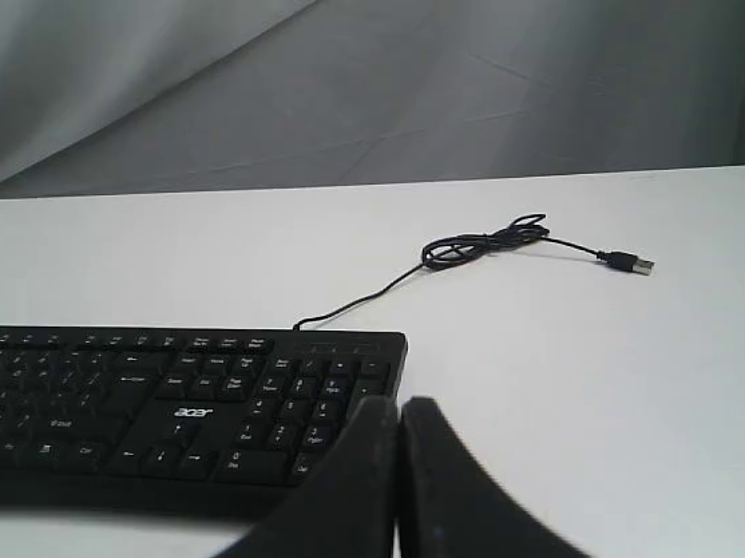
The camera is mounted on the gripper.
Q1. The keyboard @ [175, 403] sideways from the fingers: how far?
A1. left 4.9 in

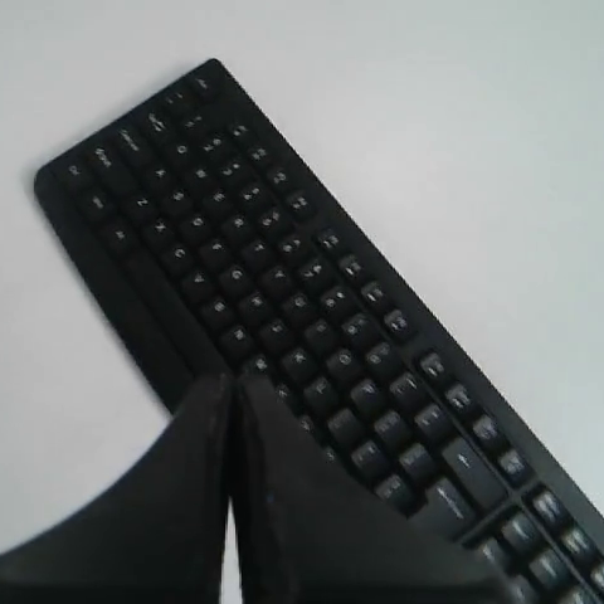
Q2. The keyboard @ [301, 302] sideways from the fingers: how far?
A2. right 1.7 in

